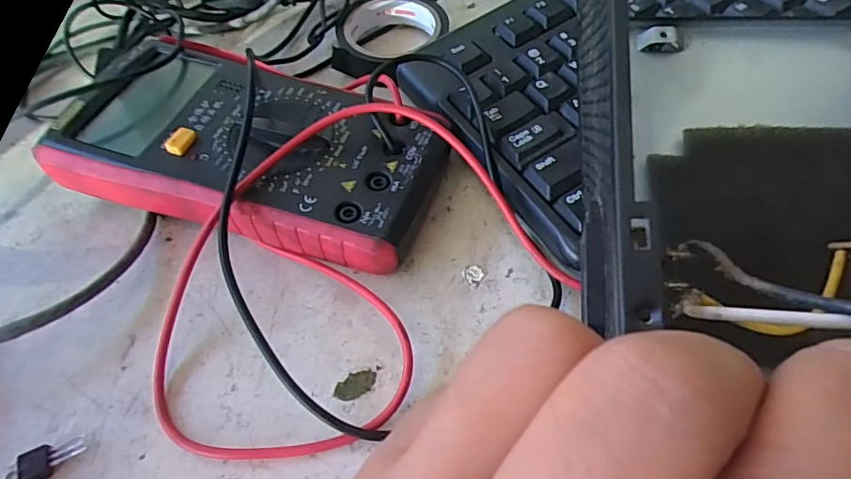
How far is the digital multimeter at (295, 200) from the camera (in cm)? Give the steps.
Edges: (67, 106), (428, 206)
Actual size ≈ 16.2 cm
Size in the image = √((428 − 67)² + (206 − 106)²) = 375 px
Focal length ≈ 530 px
Distance = focal length × actual size / size in the image = 530 × 16.2 / 375 = 22.9 cm
